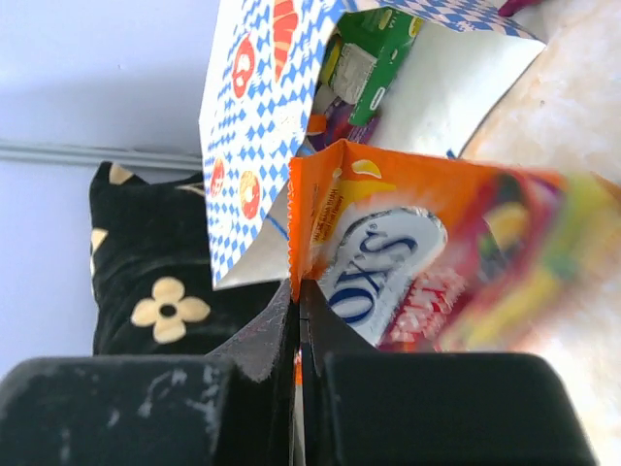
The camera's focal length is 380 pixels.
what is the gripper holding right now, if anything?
it's holding a shiny orange packet by its edge.

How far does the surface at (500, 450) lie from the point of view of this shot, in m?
About 0.030 meters.

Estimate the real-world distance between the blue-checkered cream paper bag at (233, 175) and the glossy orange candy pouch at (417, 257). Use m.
They're about 0.236 meters apart.

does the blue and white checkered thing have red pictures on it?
yes, there are red pictures printed on the blue and white checks.

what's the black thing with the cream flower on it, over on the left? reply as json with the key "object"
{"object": "pillow"}

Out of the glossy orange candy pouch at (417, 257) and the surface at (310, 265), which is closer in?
It looks like the surface at (310, 265) is nearer.

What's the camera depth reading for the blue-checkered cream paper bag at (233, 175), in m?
0.354 meters, roughly.

